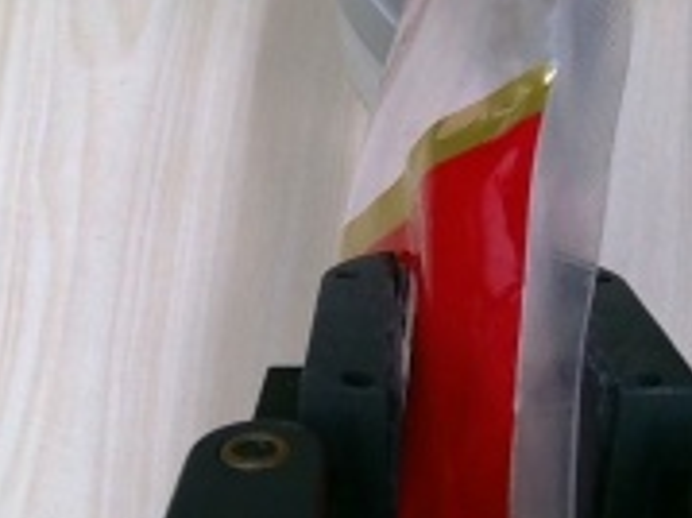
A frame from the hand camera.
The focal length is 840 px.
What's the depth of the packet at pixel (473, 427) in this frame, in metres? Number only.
0.090

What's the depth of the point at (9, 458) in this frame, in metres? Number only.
0.326

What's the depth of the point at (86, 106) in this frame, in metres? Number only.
0.351

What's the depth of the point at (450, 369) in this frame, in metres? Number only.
0.093

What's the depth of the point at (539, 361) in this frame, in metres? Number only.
0.087

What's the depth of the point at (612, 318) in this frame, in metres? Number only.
0.094

